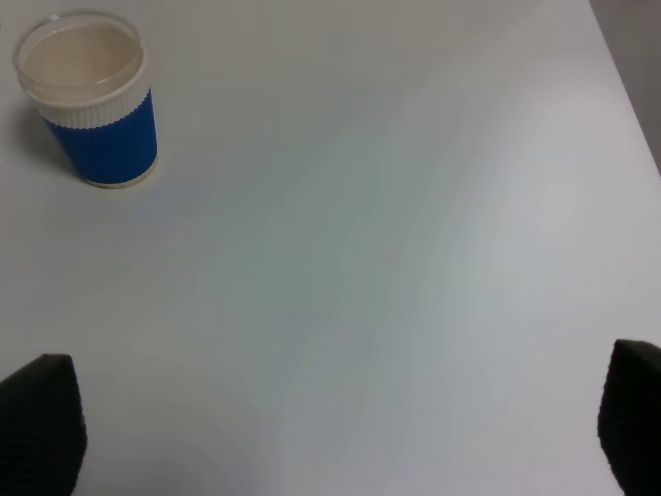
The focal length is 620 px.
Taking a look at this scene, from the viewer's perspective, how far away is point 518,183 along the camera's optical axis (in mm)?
454

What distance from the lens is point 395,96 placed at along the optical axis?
50.4 cm

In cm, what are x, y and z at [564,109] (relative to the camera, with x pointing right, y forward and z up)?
(19.0, 50.4, 11.5)

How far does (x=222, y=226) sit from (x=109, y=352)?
0.11 meters

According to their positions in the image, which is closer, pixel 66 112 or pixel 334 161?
pixel 66 112

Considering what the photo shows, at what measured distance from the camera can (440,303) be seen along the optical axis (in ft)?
1.28

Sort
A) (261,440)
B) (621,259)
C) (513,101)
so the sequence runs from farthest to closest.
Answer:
(513,101) > (621,259) > (261,440)

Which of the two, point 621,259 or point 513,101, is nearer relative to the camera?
point 621,259

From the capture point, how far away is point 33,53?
0.37 m

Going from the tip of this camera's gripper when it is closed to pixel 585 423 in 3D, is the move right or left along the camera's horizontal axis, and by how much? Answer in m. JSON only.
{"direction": "right", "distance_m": 0.138}

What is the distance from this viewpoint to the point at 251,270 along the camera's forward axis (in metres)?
0.40

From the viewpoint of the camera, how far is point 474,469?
1.085 feet

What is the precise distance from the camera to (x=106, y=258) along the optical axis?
399 millimetres

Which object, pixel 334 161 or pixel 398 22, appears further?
pixel 398 22

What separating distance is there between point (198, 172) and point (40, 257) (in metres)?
0.12

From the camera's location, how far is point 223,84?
50.3 cm

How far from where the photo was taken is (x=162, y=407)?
34.3cm

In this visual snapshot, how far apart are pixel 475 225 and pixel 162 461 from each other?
0.25m

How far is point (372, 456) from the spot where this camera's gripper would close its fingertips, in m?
0.23

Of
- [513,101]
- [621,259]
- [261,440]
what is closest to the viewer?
[261,440]

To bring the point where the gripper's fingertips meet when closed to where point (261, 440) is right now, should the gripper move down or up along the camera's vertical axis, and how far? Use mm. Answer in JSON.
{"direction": "down", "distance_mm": 70}

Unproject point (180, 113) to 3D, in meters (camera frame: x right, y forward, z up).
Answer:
(-0.114, 0.481, 0.107)

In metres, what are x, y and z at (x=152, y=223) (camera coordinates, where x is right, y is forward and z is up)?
(-0.118, 0.418, 0.019)

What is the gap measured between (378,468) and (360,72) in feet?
1.06

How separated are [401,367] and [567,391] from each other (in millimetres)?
95

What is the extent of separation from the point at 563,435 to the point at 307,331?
0.15 m

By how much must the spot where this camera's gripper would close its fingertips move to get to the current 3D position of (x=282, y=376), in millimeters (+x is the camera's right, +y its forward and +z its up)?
(-31, 237, -41)
